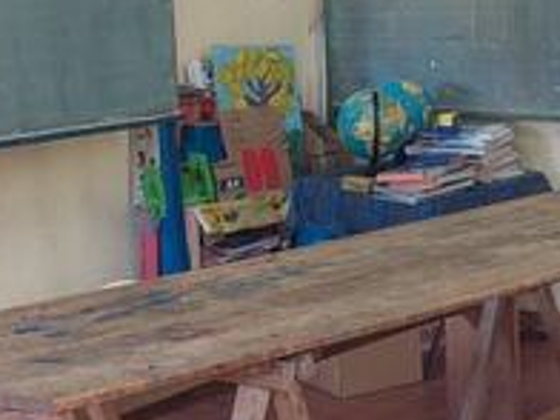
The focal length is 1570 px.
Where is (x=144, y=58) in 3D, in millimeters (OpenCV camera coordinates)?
(-405, -461, 4926)

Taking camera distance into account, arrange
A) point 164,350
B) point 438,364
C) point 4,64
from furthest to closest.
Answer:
1. point 438,364
2. point 4,64
3. point 164,350

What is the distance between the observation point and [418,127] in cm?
546

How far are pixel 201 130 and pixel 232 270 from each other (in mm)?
2009

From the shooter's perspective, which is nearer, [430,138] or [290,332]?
[290,332]

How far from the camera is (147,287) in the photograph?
317 centimetres

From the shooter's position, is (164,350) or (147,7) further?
(147,7)

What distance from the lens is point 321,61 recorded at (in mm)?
5930

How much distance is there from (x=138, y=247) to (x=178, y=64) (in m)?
0.62

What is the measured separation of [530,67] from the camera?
5.44 m

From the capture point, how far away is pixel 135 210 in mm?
5296

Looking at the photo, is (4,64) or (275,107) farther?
(275,107)

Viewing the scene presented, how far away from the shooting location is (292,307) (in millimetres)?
2920

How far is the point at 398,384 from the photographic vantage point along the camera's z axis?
17.1ft

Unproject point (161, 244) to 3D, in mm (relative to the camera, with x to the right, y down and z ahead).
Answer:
(-376, 112, 5196)

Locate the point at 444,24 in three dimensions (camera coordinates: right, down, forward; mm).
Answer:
(590, -669, 5647)

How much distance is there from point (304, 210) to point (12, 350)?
8.67 ft

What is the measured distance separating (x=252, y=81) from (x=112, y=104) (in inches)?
32.4

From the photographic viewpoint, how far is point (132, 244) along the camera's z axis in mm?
5346

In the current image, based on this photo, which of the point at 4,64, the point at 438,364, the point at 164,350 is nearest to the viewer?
the point at 164,350

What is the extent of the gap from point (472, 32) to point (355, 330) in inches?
120

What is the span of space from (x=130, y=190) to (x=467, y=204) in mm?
1113

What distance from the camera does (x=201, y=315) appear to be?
9.46 ft
